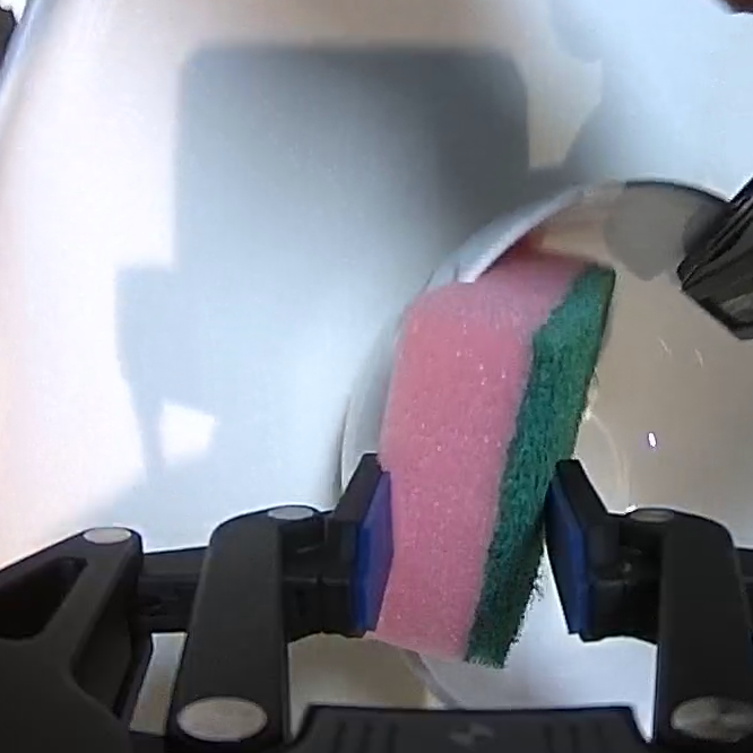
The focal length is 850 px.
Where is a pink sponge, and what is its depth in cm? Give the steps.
Location: (495, 357)
Endpoints: (382, 425), (551, 470)
Size in pixels = √((551 - 382)² + (470 - 425)²) = 175 px
Physical size ≈ 2.8 cm
Depth = focal length × physical size / size in pixels = 850 × 2.8 / 175 = 13.6 cm
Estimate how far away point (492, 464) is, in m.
0.128
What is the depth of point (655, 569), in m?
0.096
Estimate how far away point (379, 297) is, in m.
0.224
